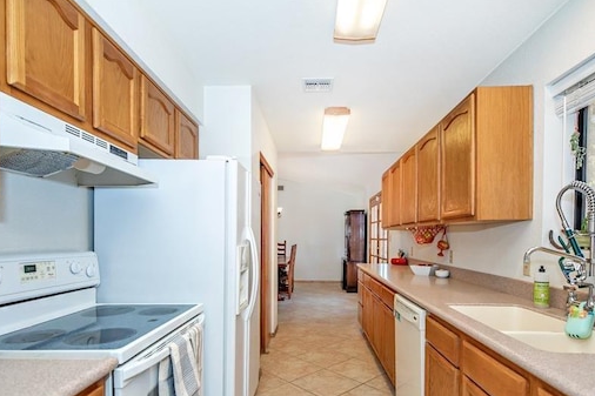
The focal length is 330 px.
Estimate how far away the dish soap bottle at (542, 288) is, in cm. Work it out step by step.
Opposite edges: (541, 265), (541, 307)
Actual size ≈ 21.9 cm
Apparent size = 307 - 265 = 42 px
Distance = focal length * actual size / apparent size = 330 * 21.9 / 42 = 172.1 cm
